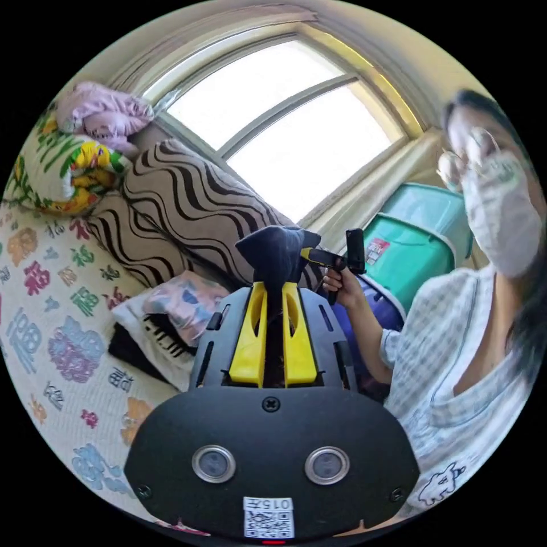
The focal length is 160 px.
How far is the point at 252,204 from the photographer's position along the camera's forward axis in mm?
514

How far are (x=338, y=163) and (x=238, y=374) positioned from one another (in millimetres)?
1139

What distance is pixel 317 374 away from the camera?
2.46 inches

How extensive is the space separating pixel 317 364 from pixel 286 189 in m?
0.962

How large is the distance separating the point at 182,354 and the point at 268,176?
942 millimetres

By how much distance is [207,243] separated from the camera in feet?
1.711

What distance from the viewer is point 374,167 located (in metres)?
0.761

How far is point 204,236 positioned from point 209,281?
15.8 cm

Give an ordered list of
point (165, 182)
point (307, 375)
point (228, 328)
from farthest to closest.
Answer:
point (165, 182), point (228, 328), point (307, 375)

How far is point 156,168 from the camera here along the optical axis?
16.17 inches

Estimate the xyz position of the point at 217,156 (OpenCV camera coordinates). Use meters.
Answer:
(-0.299, -0.635, 0.647)

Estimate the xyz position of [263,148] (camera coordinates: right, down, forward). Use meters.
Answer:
(-0.070, -0.776, 0.756)

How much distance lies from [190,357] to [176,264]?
33.7 centimetres

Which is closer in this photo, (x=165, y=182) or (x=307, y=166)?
(x=165, y=182)

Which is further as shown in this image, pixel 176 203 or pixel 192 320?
pixel 176 203

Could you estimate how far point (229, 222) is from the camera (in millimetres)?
507

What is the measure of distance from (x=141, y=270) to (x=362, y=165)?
1.325 m

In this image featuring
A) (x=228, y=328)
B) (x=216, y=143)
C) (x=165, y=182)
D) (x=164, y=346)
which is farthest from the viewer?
(x=216, y=143)

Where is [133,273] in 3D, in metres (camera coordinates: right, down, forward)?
(-0.565, -0.024, 0.483)

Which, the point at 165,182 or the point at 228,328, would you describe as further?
the point at 165,182

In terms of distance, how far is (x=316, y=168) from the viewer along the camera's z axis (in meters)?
0.810

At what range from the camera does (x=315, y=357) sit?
6.8 centimetres

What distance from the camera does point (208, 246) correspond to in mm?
526
